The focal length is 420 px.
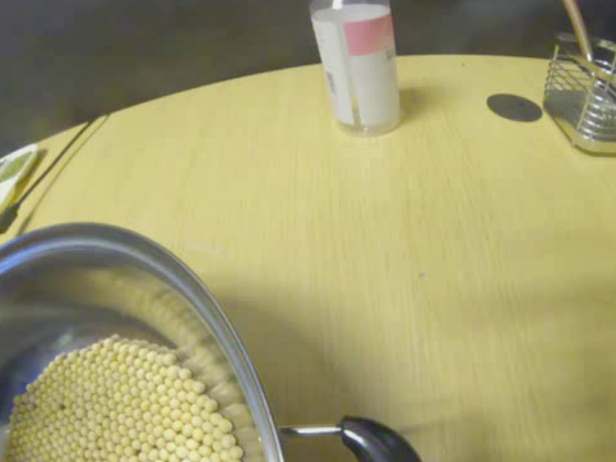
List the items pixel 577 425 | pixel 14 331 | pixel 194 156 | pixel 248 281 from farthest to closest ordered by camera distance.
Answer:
1. pixel 194 156
2. pixel 248 281
3. pixel 14 331
4. pixel 577 425

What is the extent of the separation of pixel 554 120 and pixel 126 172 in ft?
1.43

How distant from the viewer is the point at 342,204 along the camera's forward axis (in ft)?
1.00

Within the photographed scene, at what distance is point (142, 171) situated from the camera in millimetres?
396

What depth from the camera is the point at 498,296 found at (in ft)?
0.76

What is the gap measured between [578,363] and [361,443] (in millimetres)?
167

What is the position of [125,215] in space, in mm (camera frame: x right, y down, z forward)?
(-168, -24, 354)

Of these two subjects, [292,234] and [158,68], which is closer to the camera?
[292,234]

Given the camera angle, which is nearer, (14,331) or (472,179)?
(14,331)

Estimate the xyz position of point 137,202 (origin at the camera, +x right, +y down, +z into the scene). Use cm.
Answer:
(-16.0, -3.7, 36.3)

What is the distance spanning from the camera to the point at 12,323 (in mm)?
196

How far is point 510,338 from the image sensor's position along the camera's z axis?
209 mm

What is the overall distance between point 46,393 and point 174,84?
0.45 metres

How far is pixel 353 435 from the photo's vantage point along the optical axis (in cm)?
10.7

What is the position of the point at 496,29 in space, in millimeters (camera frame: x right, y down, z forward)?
(212, -293, 404)

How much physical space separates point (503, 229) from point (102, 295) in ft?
0.85

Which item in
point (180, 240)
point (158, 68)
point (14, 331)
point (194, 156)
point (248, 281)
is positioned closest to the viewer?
point (14, 331)

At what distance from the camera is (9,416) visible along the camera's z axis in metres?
0.19

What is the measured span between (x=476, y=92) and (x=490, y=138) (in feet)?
0.32

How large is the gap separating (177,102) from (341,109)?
9.88 inches

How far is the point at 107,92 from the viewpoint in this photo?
495 millimetres

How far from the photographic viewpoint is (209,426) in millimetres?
177

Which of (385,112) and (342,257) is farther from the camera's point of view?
(385,112)
